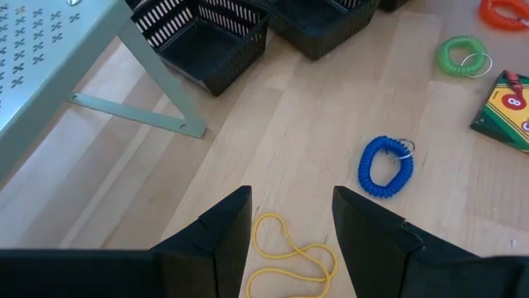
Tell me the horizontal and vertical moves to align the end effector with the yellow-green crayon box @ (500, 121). 195 mm right; 1 mm up
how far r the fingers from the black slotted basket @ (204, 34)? 321 mm
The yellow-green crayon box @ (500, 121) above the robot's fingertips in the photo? yes
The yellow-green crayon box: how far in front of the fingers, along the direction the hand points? 132 mm
